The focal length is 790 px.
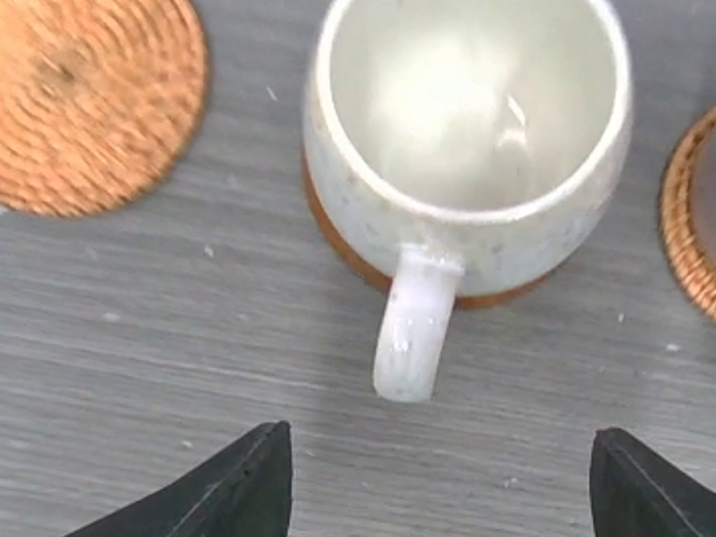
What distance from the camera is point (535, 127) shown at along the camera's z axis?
0.773 feet

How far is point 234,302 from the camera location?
295 mm

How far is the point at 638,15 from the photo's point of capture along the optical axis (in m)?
0.297

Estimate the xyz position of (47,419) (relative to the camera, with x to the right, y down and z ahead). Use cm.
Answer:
(-11.2, 5.5, 29.5)

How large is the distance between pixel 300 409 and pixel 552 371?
0.092 m

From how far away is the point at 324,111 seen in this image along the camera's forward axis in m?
0.201

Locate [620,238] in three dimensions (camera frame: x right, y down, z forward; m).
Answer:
(0.096, -0.011, 0.283)

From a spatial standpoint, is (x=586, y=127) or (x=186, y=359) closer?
(x=586, y=127)

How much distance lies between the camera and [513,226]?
19.6 cm

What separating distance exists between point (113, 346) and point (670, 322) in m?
0.203

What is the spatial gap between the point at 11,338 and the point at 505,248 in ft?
0.634

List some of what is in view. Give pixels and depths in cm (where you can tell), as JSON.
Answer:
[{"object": "woven coaster", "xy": [702, 250], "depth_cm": 26.7}, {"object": "dark coaster", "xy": [340, 244]}, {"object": "cream cup", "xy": [471, 81], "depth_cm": 24.4}]

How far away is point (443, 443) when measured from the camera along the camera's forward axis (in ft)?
0.912

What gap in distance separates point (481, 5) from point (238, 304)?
136mm

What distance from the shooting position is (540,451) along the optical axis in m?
0.274

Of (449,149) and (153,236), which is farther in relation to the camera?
(153,236)

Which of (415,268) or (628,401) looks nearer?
(415,268)

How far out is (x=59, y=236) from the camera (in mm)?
306
